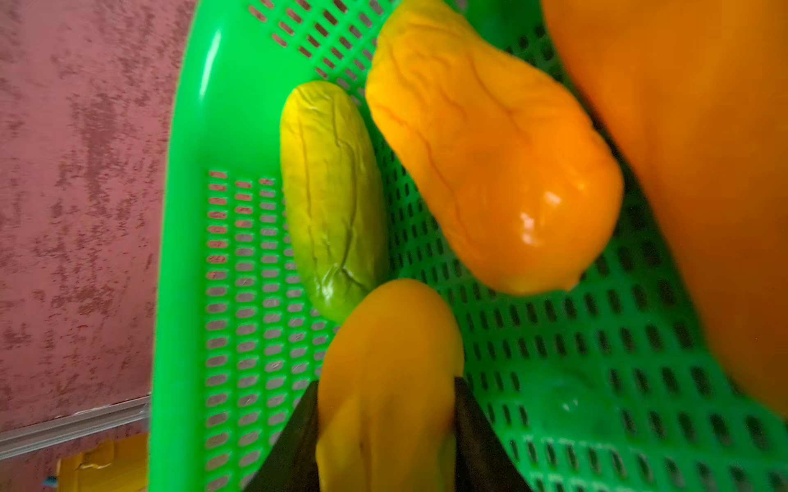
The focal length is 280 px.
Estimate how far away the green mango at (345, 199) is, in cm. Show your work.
Actual size ≈ 4.7 cm
Opposite edges: (285, 207), (383, 195)
Size in the image = √((383 - 285)² + (207 - 195)²) = 99 px
Depth = focal length · actual size / size in the image = 280 · 4.7 / 99 = 13.3 cm
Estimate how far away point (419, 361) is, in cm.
8.2
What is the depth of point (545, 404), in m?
0.10
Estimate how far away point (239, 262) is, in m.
0.14
